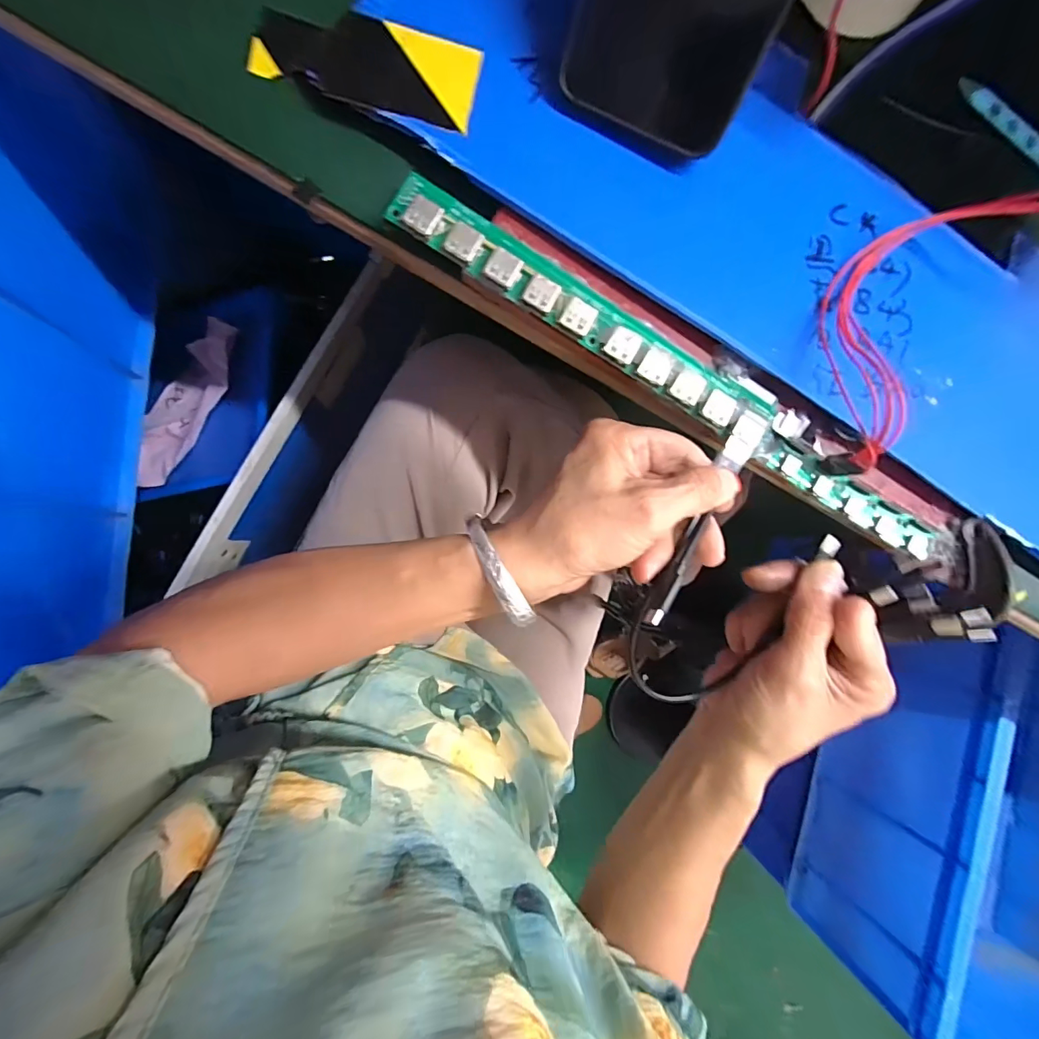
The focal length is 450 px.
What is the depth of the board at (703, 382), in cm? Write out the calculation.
Endpoints: (399, 192), (948, 550)
Physical size ≈ 30.2 cm
Size in the image = √((948 − 399)² + (550 − 192)²) = 655 px
Distance from the camera = focal length × physical size ÷ size in the image = 450 × 30.2 ÷ 655 = 20.7 cm
